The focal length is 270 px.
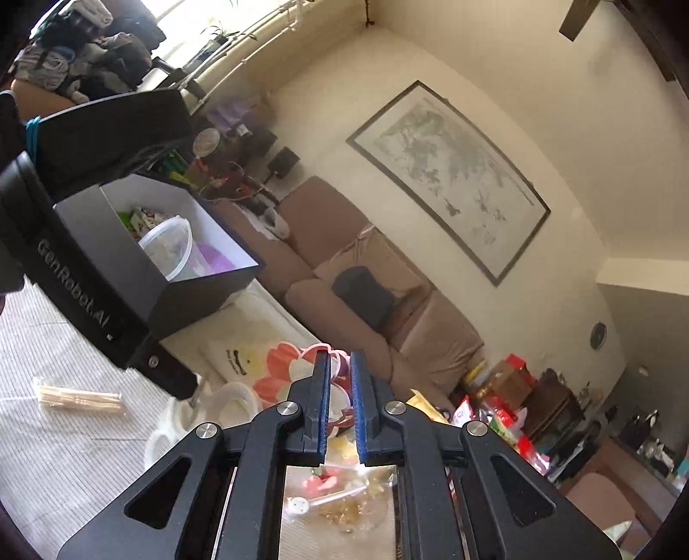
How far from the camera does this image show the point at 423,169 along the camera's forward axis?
1.873 m

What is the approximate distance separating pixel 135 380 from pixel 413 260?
1.917 metres

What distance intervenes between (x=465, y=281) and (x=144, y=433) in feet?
6.973

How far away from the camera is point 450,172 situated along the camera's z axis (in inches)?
73.18

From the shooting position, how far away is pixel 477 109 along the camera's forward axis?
177.2 centimetres

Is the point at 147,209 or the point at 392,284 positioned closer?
the point at 147,209

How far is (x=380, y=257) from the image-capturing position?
165.9cm

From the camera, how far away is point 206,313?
0.413 meters

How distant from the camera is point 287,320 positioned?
0.676 metres

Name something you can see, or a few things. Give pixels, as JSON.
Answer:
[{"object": "toothpick packet", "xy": [78, 398]}, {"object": "pink flower-shaped dish", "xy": [309, 351]}]

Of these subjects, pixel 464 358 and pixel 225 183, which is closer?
pixel 225 183

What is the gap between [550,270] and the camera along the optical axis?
6.079 feet

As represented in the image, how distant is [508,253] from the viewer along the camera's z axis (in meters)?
1.878

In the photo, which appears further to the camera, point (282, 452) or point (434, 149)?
point (434, 149)

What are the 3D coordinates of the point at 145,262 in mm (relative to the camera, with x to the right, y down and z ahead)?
(-192, -23, 213)

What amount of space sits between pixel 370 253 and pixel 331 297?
0.463m

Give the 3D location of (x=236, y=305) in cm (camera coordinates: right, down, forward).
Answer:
(-22.0, 4.3, 54.4)

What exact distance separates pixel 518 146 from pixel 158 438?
2.815 meters
